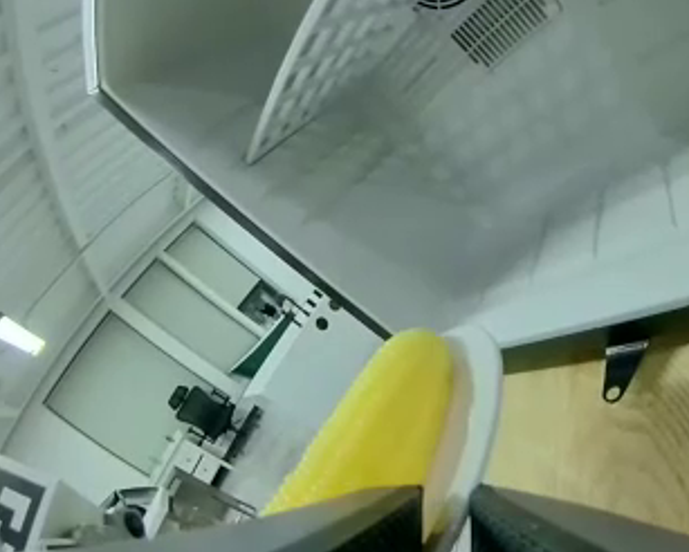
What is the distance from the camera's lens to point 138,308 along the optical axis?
494.8 cm

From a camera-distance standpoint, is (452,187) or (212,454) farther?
(212,454)

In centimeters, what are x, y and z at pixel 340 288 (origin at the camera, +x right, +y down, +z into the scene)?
(-0.5, 1.1, 31.9)

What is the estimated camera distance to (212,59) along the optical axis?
33.3 cm

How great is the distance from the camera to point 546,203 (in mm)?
331

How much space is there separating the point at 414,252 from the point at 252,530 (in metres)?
0.321

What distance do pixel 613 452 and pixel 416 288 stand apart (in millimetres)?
241

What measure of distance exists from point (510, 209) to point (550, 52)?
0.614 feet

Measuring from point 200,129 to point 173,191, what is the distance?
516.2 centimetres

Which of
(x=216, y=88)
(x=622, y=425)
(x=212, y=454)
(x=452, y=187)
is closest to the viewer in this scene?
(x=622, y=425)

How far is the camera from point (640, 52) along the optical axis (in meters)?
0.196

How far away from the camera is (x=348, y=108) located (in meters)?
0.391

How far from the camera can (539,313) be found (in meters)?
0.231

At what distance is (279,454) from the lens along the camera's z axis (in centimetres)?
315.2

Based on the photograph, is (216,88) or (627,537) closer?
(627,537)

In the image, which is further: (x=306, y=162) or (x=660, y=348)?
(x=306, y=162)

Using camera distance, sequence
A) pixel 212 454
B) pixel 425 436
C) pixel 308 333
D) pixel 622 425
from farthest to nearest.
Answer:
pixel 212 454 → pixel 308 333 → pixel 622 425 → pixel 425 436

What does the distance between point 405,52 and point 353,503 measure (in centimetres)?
39.6

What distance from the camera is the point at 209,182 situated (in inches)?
12.00

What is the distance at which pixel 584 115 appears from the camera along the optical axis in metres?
0.264

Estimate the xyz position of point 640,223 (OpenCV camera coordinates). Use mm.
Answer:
(213, -49, 190)

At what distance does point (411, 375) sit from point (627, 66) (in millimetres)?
322

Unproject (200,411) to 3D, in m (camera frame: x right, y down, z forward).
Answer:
(-2.053, 1.779, 4.518)
